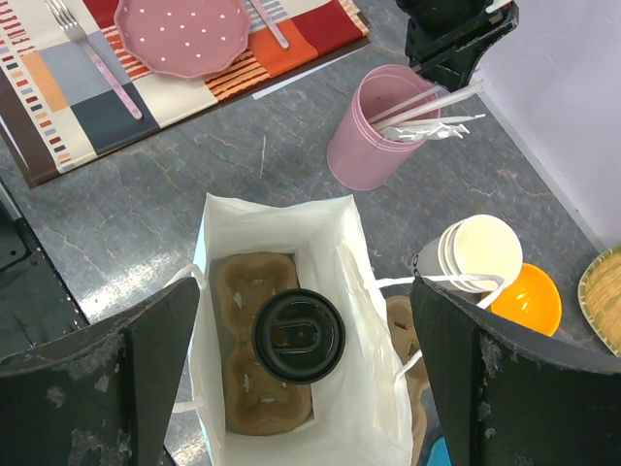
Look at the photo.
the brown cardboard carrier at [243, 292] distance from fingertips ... 367 millimeters.
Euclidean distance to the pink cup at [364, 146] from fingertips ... 344 millimeters.
